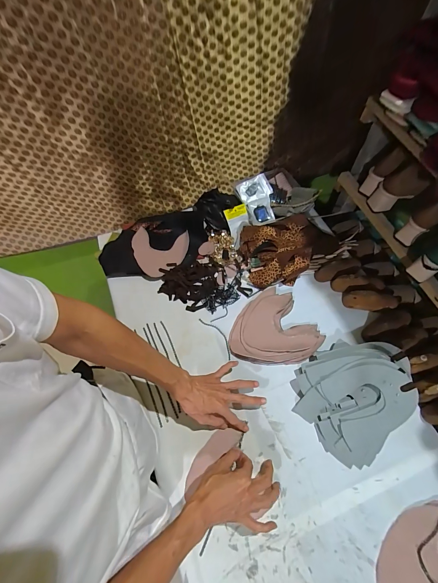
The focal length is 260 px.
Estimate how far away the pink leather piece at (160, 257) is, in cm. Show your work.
Edge pixels: (131, 244), (189, 244)
Physical span ≈ 16.9 cm
Span in pixels = 189 − 131 = 58 px
Distance from the camera = focal length × physical span / span in pixels = 260 × 16.9 / 58 = 75.8 cm
